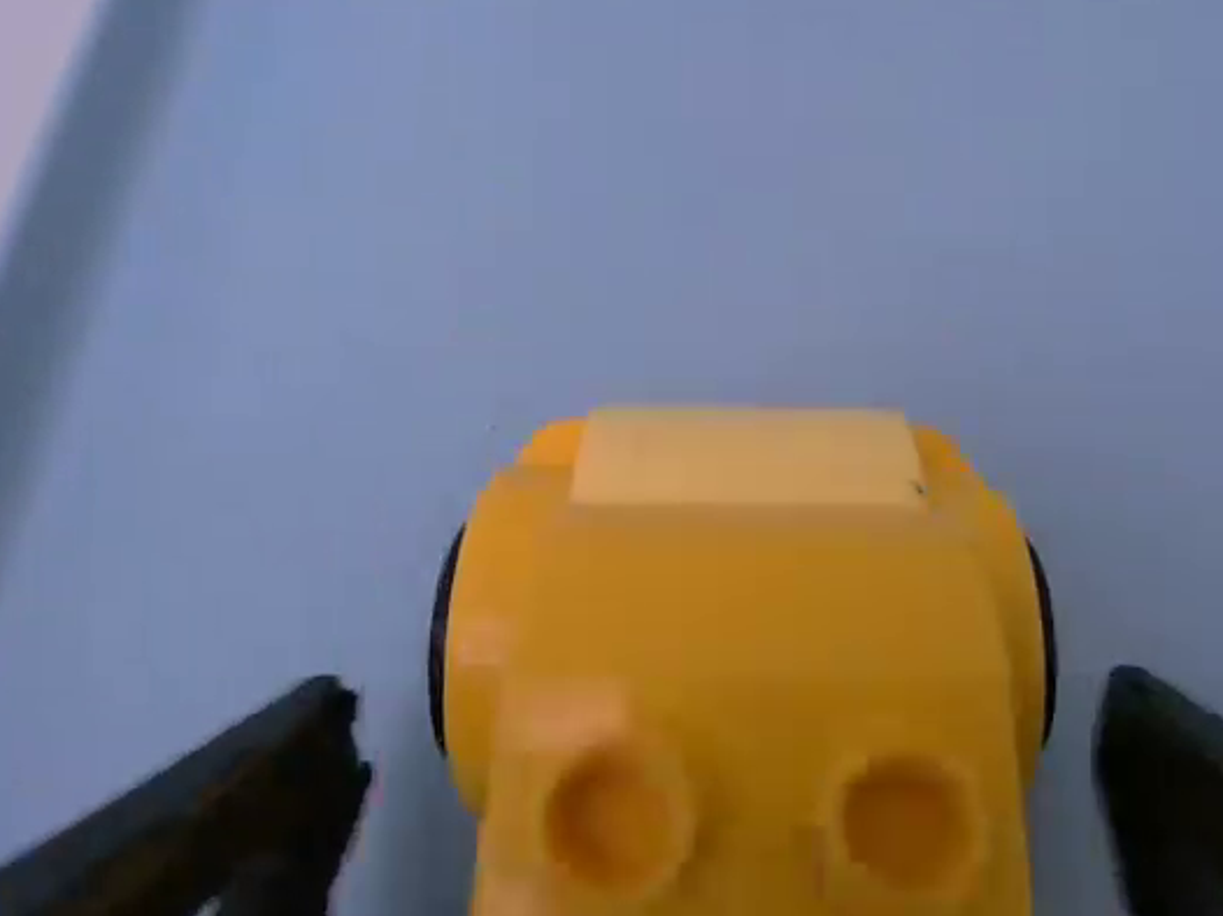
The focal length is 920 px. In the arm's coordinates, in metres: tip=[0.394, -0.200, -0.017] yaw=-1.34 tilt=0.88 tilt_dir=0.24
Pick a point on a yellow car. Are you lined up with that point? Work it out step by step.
Yellow car: pixel (756, 610)
Where the gripper would land, going straight down: (728, 724)
Error right in the image ≈ 0.004 m
Error up in the image ≈ 0.007 m
Image right, in the arm's axes = (cos(yaw), sin(yaw)) = (cos(-1.34), sin(-1.34)) = (0.229, -0.973)
Image up, in the arm's axes = (-sin(yaw), cos(yaw)) = (0.973, 0.229)
Move = error right · image right + error up · image up = 0.004 · (0.229, -0.973) + 0.007 · (0.973, 0.229) = (0.008, -0.002) m
New position = tip + move = (0.394, -0.200) + (0.008, -0.002) = (0.402, -0.202) m
Length of the move = √(0.008² + (-0.002)²) = 0.008 m
Lined up (within 0.02 m)? 0.008 < 0.02, so yes
